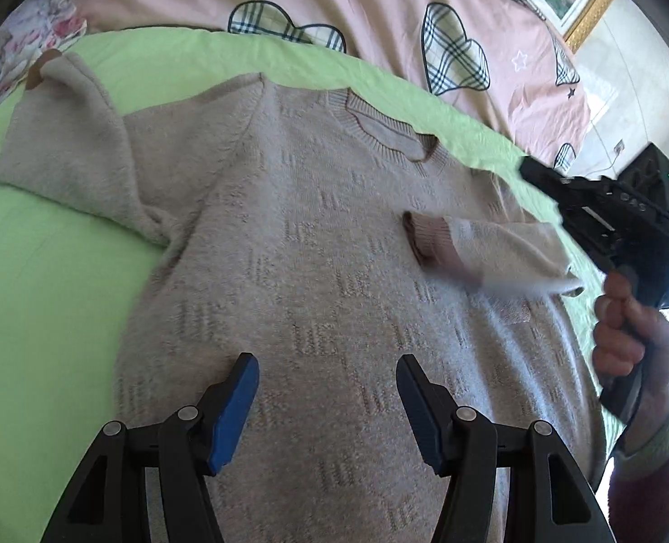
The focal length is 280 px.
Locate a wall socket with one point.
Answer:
[619,148]

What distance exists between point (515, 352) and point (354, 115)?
0.313 m

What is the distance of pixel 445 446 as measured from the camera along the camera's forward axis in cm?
6.3

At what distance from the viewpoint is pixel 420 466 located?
126 millimetres

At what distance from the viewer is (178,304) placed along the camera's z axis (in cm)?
11.9

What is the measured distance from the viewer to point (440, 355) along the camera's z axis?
18.4 centimetres

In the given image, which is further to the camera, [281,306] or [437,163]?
[437,163]

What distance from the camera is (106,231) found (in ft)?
0.465

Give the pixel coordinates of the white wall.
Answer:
(623,73)

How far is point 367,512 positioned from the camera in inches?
3.98

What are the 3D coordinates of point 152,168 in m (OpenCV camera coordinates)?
(-0.134, -0.079, 0.166)

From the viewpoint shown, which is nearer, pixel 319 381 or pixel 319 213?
pixel 319 381

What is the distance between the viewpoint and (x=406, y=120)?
14.87 inches

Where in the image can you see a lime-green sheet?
(39, 299)

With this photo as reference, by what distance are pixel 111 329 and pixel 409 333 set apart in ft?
0.621

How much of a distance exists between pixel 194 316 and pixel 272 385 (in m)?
0.051

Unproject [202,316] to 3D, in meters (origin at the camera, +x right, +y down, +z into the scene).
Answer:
(-0.063, 0.021, 0.121)

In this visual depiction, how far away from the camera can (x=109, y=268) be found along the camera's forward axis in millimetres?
134

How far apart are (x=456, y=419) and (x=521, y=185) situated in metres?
0.630
